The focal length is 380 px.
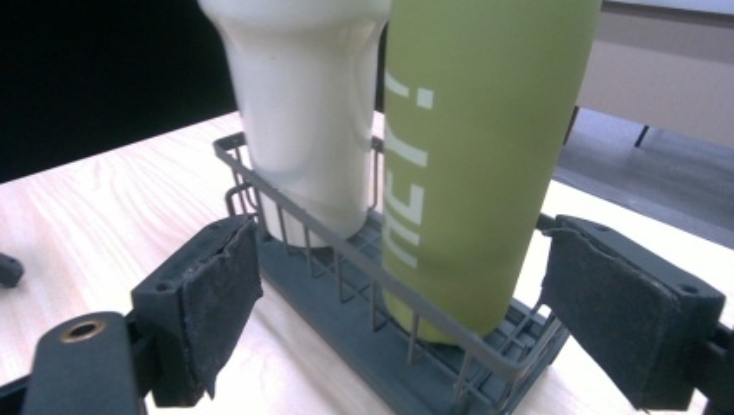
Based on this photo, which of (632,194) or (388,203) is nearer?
(388,203)

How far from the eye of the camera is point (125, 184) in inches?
15.50

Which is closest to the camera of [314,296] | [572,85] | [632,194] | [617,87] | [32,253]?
[572,85]

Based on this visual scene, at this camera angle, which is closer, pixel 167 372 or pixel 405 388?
pixel 167 372

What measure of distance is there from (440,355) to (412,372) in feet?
0.061

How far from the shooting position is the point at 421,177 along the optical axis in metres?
0.138

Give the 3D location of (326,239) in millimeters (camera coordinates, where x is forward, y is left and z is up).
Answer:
(186, 20, -16)

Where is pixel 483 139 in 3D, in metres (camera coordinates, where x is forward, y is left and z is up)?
(0.119, -0.037, 0.022)

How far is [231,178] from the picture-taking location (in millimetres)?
403

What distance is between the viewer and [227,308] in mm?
80

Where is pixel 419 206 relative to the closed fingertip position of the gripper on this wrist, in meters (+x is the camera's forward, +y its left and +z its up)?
(0.032, -0.012, 0.007)

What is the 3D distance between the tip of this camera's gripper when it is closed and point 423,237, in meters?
0.042

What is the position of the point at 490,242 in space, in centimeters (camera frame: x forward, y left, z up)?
(14.3, -4.7, -1.4)

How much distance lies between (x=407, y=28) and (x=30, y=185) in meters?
0.457

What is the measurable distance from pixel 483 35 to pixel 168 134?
1.572 ft

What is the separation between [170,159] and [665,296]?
0.469 meters

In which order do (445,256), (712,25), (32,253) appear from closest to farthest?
(445,256) < (32,253) < (712,25)

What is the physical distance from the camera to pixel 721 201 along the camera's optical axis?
156.9 centimetres

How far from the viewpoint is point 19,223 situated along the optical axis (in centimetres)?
34.3

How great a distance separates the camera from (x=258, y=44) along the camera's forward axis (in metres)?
0.172

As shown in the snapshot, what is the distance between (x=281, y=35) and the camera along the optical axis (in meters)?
0.167

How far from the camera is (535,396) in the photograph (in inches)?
8.71

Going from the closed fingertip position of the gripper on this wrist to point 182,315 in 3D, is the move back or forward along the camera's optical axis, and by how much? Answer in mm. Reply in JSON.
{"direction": "back", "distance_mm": 48}

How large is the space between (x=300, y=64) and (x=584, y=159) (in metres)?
1.992

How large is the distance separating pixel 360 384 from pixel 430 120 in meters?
0.171

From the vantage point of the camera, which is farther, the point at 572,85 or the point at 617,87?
the point at 617,87

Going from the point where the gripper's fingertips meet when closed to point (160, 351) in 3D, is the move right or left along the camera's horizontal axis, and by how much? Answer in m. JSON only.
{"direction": "left", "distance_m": 0.045}
